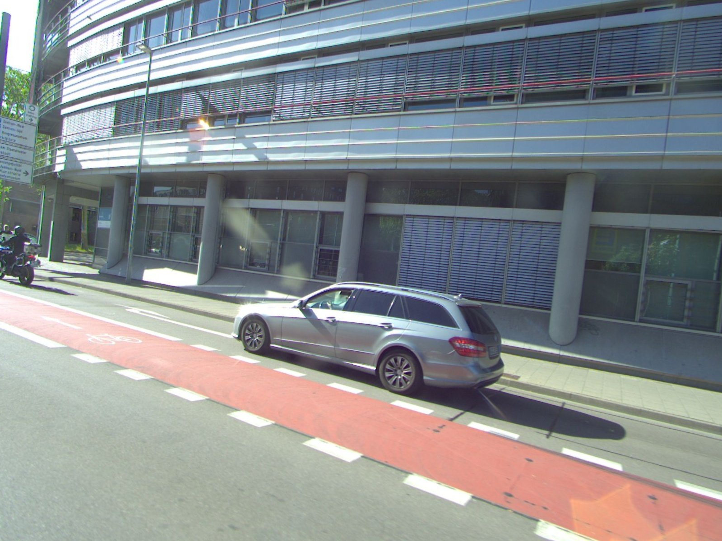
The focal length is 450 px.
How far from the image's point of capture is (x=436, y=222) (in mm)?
12736

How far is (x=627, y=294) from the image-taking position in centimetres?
1083

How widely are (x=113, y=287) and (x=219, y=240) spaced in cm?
399

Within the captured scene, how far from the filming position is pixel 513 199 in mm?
12096

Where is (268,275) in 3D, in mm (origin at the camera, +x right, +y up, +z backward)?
(-3221, -172, -15269)

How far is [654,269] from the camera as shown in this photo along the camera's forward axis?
10.8 metres

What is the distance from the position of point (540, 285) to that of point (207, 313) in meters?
8.84

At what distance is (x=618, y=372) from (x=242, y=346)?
8128 mm

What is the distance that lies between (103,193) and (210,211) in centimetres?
1152

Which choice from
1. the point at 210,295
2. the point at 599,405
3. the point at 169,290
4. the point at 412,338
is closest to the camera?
the point at 412,338

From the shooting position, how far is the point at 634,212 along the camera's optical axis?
1087cm

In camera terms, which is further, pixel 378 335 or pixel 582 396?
pixel 582 396

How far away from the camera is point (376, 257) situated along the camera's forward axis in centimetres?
1374

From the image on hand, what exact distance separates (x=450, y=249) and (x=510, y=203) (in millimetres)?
1944

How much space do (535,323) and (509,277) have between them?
136 cm

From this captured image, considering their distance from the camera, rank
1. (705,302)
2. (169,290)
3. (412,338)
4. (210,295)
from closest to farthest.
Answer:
(412,338) < (705,302) < (210,295) < (169,290)

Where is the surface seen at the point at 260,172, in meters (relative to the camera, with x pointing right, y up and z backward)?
(-3.35, 3.14, -14.77)

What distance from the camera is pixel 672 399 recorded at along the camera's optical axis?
8.11 m

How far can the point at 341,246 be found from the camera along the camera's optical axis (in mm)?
13309

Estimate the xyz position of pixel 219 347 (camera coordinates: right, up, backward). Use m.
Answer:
(-2.60, -1.36, -8.03)

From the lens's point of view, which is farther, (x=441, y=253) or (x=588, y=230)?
(x=441, y=253)

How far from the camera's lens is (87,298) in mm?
12451

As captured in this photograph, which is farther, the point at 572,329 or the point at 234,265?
the point at 234,265
